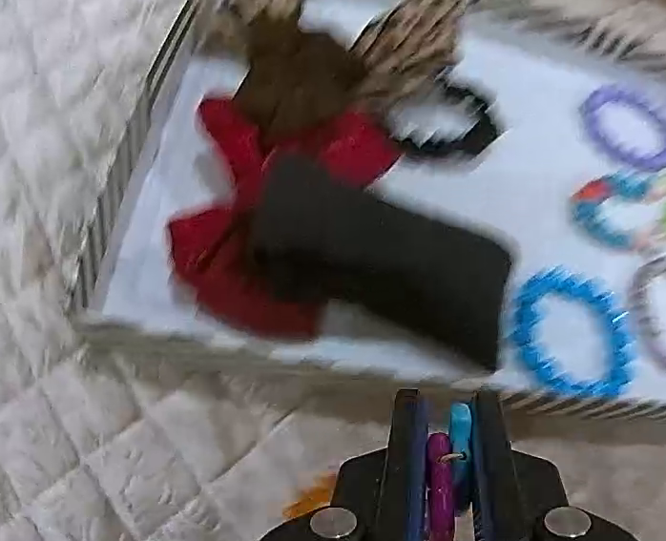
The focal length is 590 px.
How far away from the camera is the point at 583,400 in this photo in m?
0.20

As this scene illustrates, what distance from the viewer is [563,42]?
0.32 metres

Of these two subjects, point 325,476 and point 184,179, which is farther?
point 184,179

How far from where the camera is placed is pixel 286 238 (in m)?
0.20

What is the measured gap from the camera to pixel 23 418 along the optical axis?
19.5 centimetres

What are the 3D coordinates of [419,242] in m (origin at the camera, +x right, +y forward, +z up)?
(0.031, 0.214, 0.010)

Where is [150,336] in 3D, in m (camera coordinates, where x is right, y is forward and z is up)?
(-0.061, 0.188, -0.021)

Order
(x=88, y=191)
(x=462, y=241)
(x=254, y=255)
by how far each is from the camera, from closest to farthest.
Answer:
1. (x=254, y=255)
2. (x=462, y=241)
3. (x=88, y=191)

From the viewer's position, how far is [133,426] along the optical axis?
0.20 m

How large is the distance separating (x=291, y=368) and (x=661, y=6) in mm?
436

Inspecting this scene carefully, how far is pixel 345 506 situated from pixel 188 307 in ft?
0.49

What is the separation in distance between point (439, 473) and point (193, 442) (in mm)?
126

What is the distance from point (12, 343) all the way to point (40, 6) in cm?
20.1

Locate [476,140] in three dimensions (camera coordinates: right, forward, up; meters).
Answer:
(0.068, 0.274, 0.063)

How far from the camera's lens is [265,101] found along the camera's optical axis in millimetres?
224

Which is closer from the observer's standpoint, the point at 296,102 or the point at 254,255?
the point at 254,255

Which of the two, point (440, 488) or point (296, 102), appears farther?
point (296, 102)

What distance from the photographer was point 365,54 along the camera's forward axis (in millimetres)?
264

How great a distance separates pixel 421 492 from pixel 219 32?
247 mm

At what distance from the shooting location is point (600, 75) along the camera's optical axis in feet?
1.08

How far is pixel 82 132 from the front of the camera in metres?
0.26

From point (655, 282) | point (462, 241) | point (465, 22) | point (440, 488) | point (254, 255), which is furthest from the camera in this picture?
point (465, 22)

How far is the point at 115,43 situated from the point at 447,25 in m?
0.17
